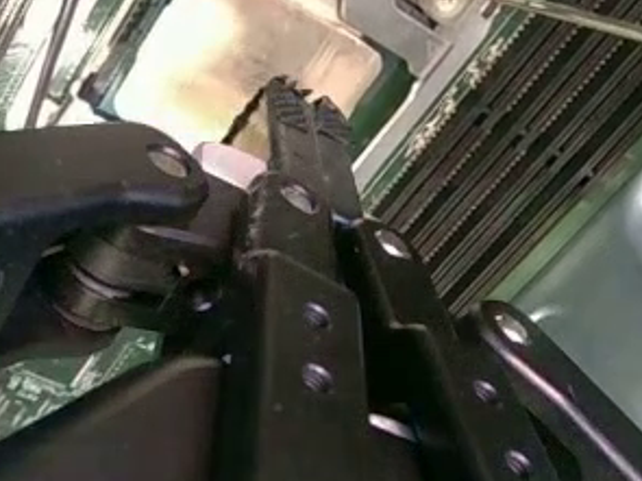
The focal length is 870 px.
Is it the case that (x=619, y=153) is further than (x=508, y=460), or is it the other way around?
(x=619, y=153)

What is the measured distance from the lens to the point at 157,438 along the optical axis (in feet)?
0.24

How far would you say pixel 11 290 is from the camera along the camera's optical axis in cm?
9.5

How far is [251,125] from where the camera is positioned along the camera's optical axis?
16.1cm

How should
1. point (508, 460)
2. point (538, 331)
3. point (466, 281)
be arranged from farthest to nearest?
1. point (466, 281)
2. point (538, 331)
3. point (508, 460)

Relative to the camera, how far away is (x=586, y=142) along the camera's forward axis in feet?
0.64

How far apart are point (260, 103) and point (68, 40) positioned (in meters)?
0.04

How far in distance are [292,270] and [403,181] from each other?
0.322 ft

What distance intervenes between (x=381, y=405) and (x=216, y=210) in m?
0.04

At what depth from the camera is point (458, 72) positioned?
181 millimetres

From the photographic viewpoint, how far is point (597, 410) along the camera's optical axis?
0.12 m

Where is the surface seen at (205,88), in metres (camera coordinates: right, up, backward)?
(-0.023, 0.030, -0.168)

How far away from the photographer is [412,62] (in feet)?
0.56

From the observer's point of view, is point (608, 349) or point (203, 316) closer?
point (203, 316)

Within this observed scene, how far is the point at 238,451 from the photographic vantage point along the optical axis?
0.07m

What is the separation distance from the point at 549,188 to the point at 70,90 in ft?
0.35

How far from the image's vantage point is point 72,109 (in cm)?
17.0

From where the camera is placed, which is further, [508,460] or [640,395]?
[640,395]

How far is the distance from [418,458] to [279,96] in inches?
3.40

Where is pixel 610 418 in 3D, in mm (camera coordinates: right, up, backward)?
(36, -22, -114)

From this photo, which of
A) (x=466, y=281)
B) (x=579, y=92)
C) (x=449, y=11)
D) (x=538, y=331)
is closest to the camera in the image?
(x=538, y=331)

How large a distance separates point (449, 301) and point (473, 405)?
0.12 meters

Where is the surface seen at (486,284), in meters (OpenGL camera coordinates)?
(0.039, -0.010, -0.215)
